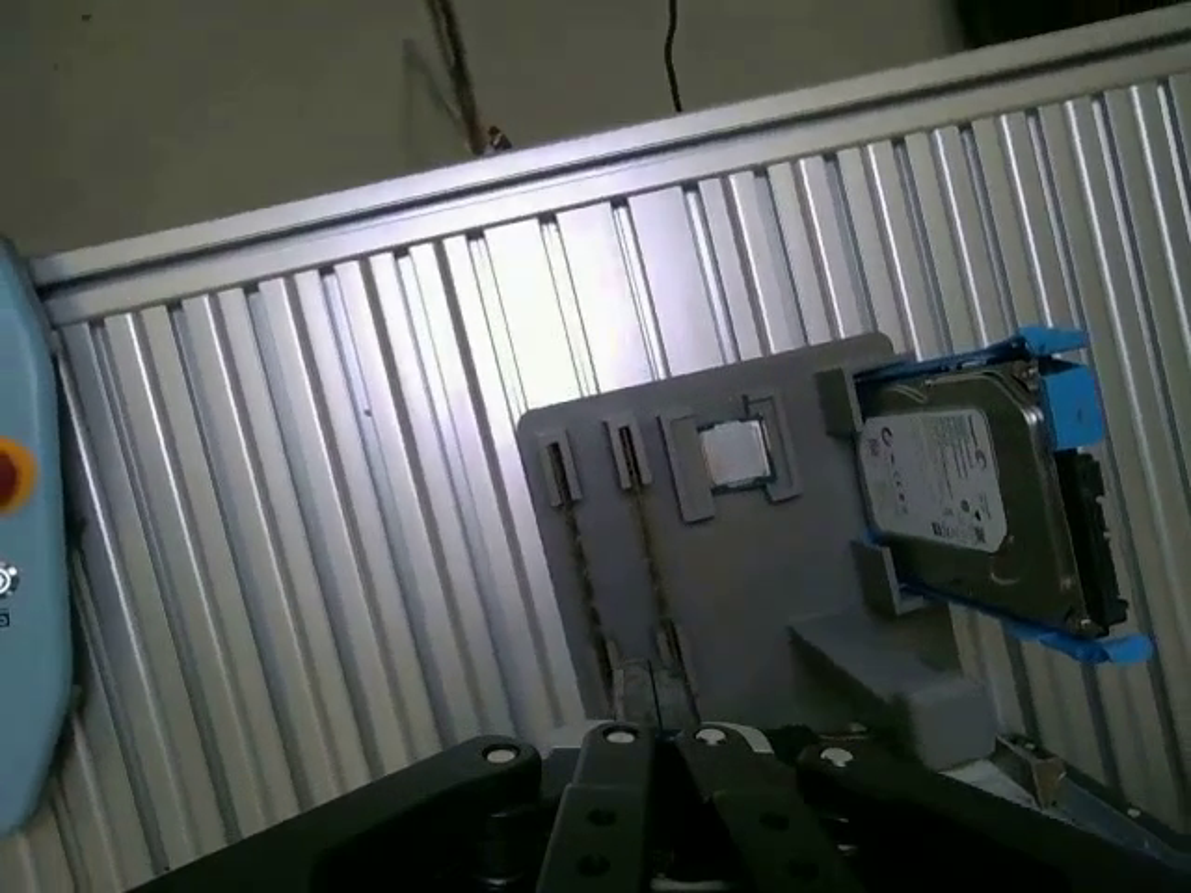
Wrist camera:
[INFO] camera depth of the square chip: 38.2 cm
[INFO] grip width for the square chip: 3.1 cm
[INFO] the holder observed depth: 39.0 cm
